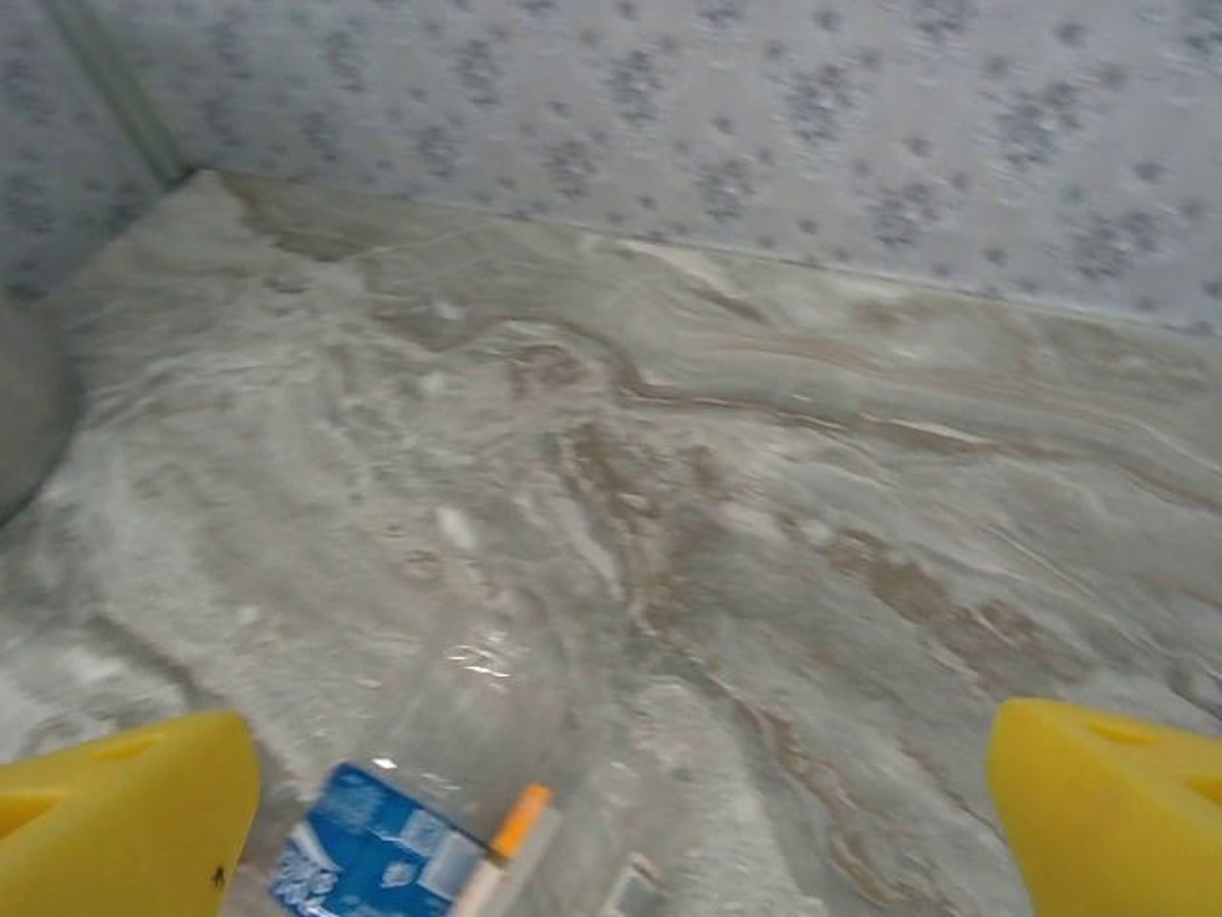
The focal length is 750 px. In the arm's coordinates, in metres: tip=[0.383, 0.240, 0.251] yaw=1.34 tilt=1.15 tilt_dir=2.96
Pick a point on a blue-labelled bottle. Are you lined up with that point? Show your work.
Blue-labelled bottle: pixel (382, 860)
Spot straight below the gripper: below the picture
Error right in the picture ≈ -0.102 m
Error up in the picture ≈ 0.026 m
Picture right, in the arm's axes = (cos(yaw), sin(yaw)) = (cos(1.34), sin(1.34)) = (0.229, 0.973)
Picture up, in the arm's axes = (-sin(yaw), cos(yaw)) = (-0.973, 0.229)
Move = error right * picture right + error up * picture up = -0.102 * (0.229, 0.973) + 0.026 * (-0.973, 0.229) = (-0.049, -0.093) m
New position = tip + move = (0.383, 0.240) + (-0.049, -0.093) = (0.334, 0.147) m
Length of the move = sqrt((-0.049)^2 + (-0.093)^2) = 0.105 m
Lined up (within 0.02 m)? 0.105 >= 0.02, so no
